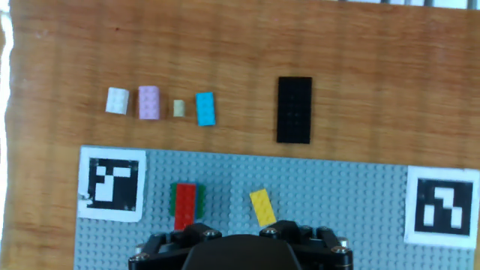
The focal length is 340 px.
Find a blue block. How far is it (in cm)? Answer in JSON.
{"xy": [205, 108], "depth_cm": 33.1}
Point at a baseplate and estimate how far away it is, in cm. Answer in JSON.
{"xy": [343, 196], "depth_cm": 32.4}
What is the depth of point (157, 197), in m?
0.339
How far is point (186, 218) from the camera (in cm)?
31.3
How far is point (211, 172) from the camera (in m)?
0.334
